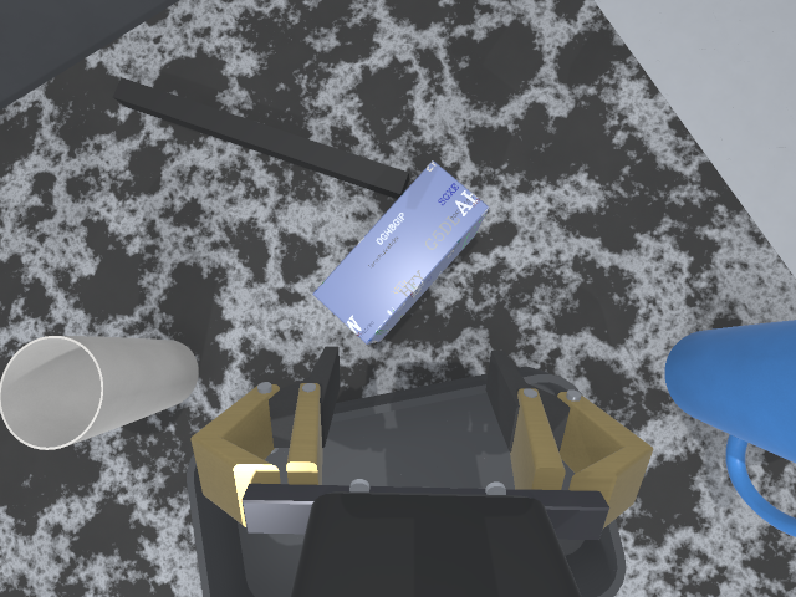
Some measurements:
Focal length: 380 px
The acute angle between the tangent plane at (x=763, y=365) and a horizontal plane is 86°.
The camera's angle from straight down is 6°.
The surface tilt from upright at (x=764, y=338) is 4°.
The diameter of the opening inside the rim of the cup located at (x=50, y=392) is 62 mm.
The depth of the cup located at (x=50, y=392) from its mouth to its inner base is 91 mm.
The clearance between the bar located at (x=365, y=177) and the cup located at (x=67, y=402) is 175 mm.
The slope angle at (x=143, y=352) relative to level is 87°.
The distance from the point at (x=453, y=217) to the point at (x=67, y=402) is 287 mm.
